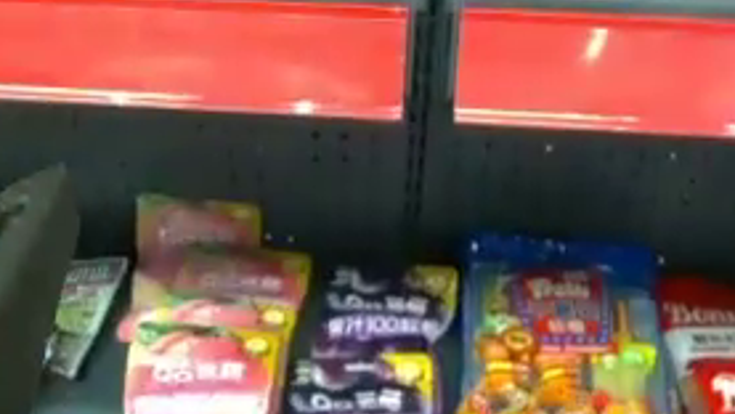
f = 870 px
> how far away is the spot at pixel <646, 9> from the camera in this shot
That's 29.4 centimeters.
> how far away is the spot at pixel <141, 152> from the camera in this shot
That's 72.5 centimeters.
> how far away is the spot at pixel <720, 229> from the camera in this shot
That's 74.7 centimeters.
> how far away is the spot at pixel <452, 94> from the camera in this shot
That's 30.8 centimeters.
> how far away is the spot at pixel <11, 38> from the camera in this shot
That's 31.2 centimeters.
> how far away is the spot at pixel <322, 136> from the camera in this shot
That's 70.7 centimeters.
